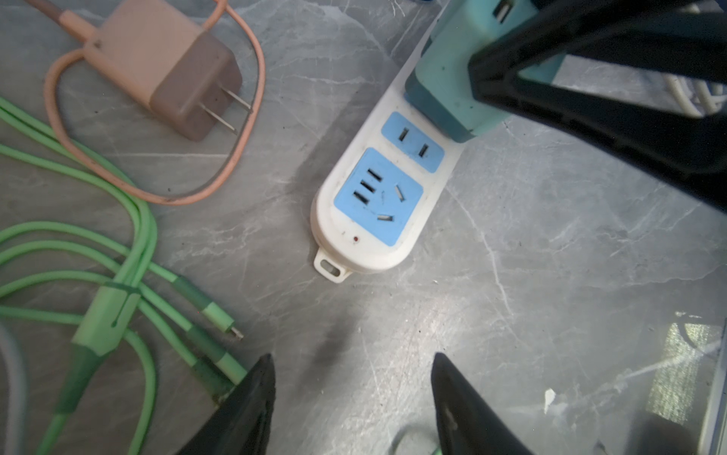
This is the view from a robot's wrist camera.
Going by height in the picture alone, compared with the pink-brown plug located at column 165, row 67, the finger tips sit lower.
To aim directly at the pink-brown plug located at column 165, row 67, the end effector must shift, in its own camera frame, up.
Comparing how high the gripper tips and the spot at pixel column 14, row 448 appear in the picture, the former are higher.
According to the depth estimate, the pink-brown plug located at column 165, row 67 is 0.107 m from the camera.
